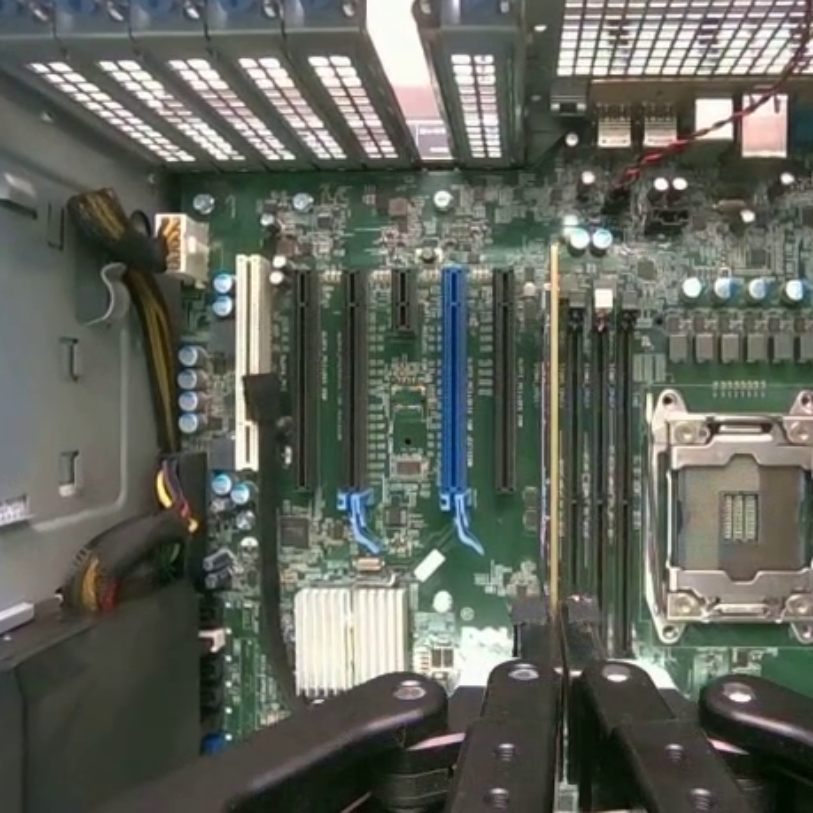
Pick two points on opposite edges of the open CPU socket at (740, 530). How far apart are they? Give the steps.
True size ~ 8.4 cm
Edges: (740, 413), (740, 622)
Size in pixels = 622 - 413 = 209 px
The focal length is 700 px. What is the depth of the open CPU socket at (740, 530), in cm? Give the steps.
Depth = focal length * true size / size in pixels = 700 * 8.4 / 209 = 28.1 cm
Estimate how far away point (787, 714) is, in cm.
9.4
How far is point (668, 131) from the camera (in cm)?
27.1
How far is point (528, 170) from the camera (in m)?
0.288
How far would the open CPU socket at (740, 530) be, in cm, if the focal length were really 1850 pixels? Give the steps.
Depth = focal length * true size / size in pixels = 1850 * 8.4 / 209 = 74.4 cm
